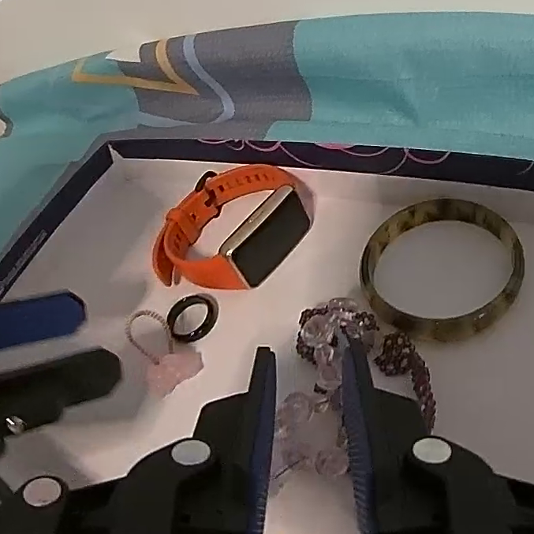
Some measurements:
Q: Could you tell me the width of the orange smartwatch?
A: approx. 6.7cm
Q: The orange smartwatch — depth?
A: approx. 19.7cm
